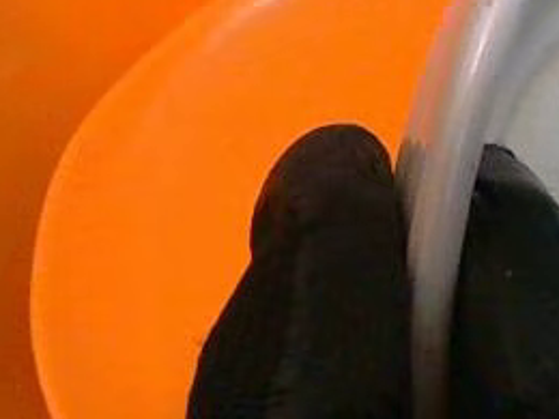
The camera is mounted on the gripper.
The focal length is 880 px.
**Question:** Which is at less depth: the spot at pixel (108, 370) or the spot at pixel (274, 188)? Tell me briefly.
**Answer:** The spot at pixel (274, 188) is in front.

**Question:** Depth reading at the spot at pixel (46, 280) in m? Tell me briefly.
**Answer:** Its depth is about 0.207 m.

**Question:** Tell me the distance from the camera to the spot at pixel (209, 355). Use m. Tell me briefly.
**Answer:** Estimated at 0.065 m.

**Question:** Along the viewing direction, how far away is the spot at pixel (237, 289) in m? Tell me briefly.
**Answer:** 0.069 m, roughly.

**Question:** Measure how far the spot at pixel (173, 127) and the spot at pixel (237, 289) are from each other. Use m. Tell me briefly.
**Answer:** Around 0.154 m.

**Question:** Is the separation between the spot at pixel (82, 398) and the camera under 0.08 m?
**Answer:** no

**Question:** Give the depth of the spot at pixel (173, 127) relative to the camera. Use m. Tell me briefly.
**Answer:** Looks like 0.219 m.

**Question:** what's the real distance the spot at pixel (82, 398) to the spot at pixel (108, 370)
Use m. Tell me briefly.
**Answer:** It comes to 0.008 m.

